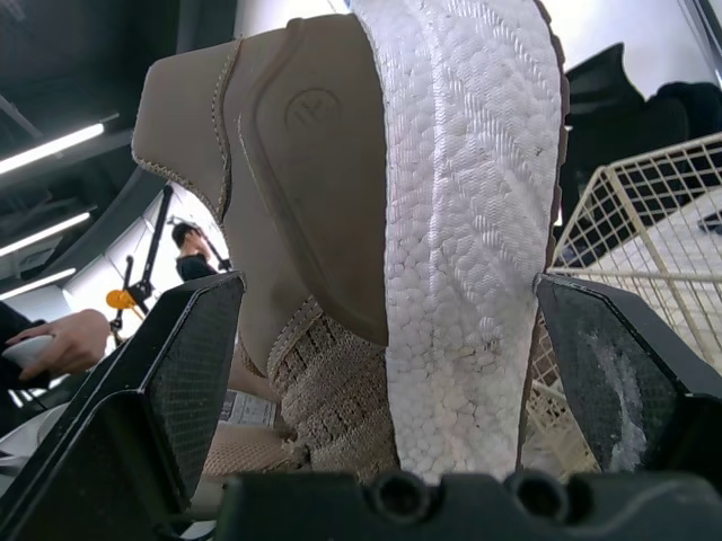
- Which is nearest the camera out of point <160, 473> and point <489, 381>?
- point <160, 473>
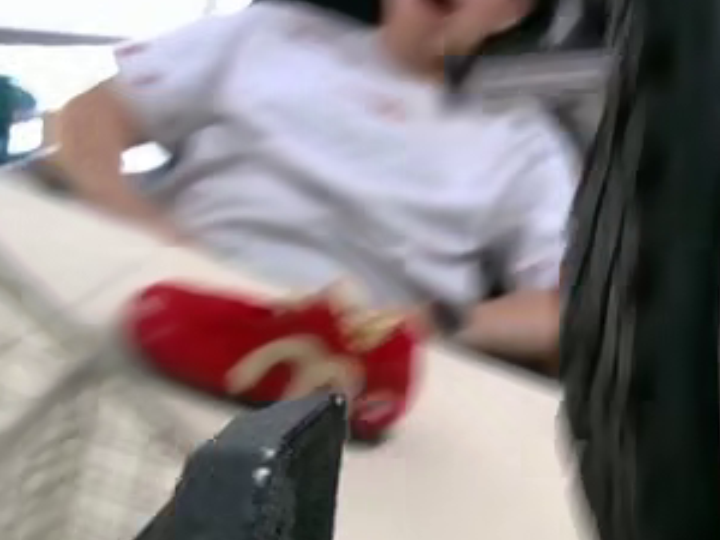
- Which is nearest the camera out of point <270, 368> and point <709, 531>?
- point <709, 531>
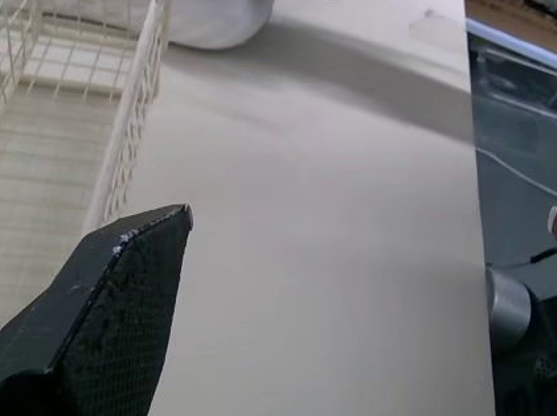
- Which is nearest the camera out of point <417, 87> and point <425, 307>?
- point <425, 307>
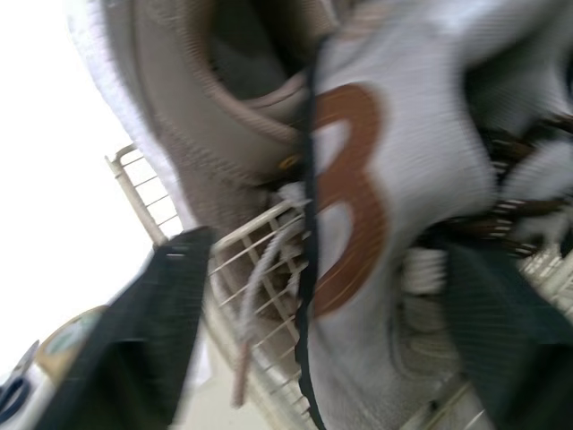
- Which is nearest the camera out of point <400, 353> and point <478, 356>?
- point <478, 356>
